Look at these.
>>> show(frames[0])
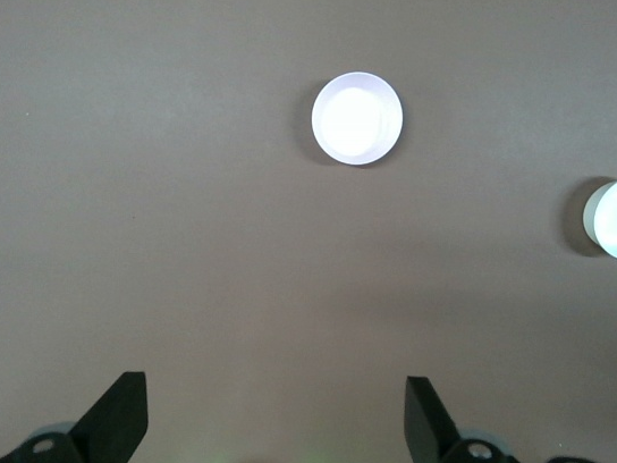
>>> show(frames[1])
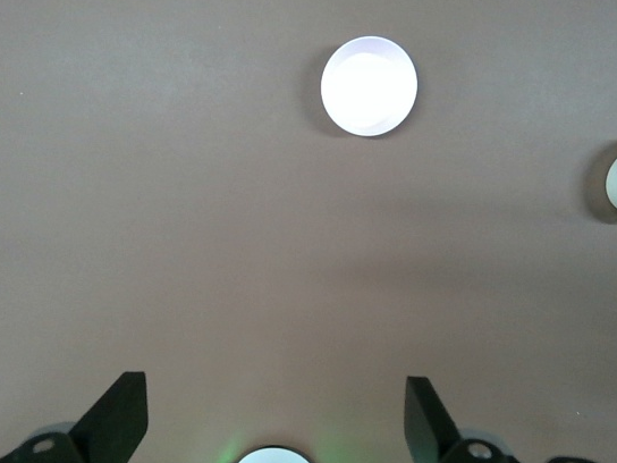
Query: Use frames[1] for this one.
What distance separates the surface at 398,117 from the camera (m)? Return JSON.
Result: {"value_m": 0.589}
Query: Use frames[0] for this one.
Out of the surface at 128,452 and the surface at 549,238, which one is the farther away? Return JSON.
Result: {"value": "surface at 549,238"}
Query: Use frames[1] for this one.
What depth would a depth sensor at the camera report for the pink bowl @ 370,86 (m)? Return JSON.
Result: {"value_m": 0.593}
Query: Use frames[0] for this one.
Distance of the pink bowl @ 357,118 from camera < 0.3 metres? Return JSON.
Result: {"value": false}
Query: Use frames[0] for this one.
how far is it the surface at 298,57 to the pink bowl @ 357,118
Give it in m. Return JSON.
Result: {"value_m": 0.118}
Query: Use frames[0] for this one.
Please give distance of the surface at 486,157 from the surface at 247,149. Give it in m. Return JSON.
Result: {"value_m": 0.345}
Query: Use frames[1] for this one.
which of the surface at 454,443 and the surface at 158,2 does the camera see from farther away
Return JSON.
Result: {"value": "surface at 158,2"}
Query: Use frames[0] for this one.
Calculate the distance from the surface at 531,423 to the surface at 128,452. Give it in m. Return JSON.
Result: {"value_m": 0.744}
